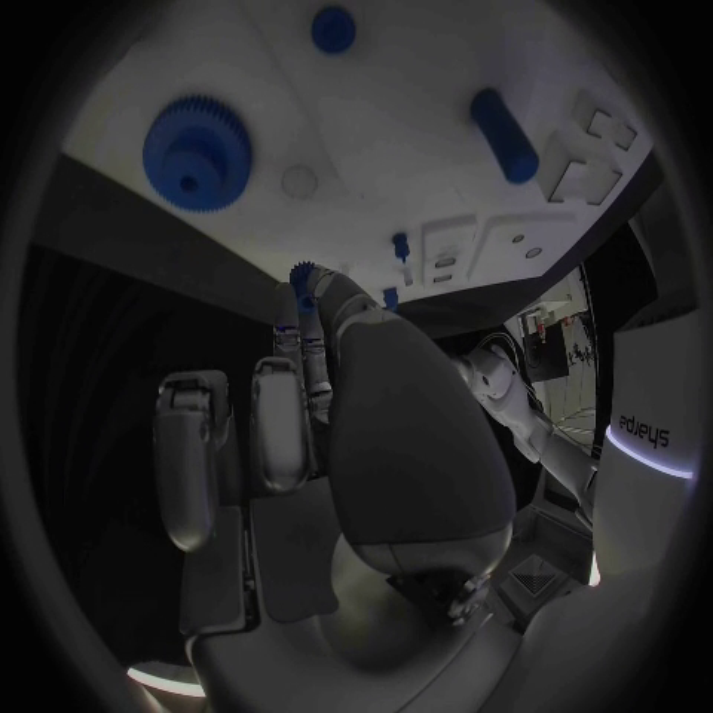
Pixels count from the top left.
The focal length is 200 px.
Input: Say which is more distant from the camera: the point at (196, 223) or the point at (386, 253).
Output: The point at (386, 253)
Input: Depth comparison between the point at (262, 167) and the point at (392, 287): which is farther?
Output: The point at (392, 287)
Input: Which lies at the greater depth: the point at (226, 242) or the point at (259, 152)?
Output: The point at (226, 242)
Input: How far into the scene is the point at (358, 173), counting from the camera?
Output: 3.8 in
